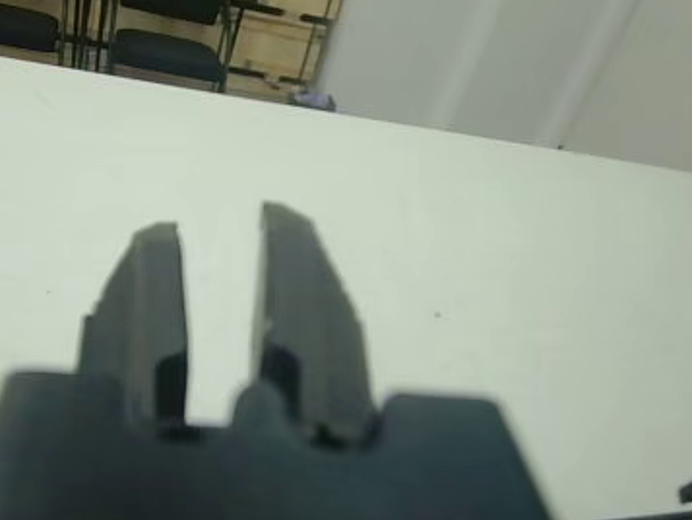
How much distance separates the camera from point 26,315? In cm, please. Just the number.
22.6
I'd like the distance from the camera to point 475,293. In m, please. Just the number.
0.369
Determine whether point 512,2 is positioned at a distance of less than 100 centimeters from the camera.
No.
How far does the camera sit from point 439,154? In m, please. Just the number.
0.601
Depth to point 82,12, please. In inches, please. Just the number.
86.2
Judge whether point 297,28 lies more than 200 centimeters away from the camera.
Yes.
